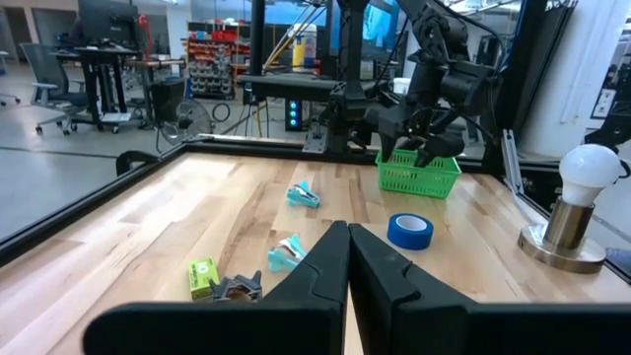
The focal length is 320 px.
In the camera view, which horizontal direction from the blue roll near (410,228) is the gripper in?
(A) right
(B) left

B

is the small yellow-green printed block near (202,269) within 60 cm of the gripper fingertips, measured straight-line?
(A) Yes
(B) No

A

Would a 10 cm forward shift leave the gripper's fingertips beyond the blue roll near (410,228)?
(A) No
(B) Yes

A

